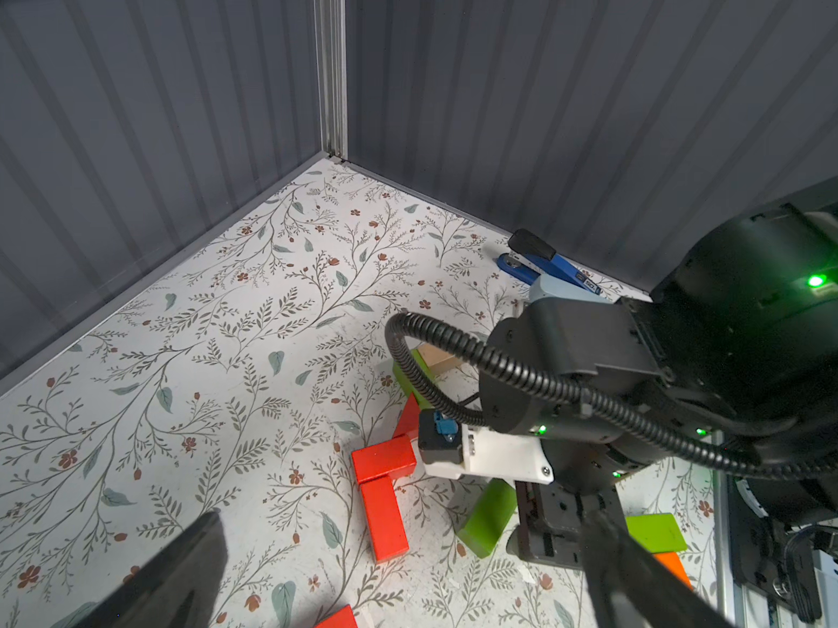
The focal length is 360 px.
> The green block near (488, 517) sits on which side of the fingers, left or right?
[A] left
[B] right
[B] right
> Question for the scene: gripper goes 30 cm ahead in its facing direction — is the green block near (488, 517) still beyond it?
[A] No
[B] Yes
[A] No
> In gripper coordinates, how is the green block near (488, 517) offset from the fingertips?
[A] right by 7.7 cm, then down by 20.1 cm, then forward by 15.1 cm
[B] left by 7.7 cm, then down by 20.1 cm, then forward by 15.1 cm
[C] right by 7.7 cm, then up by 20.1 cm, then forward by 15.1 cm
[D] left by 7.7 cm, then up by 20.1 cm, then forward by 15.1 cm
[A] right by 7.7 cm, then down by 20.1 cm, then forward by 15.1 cm
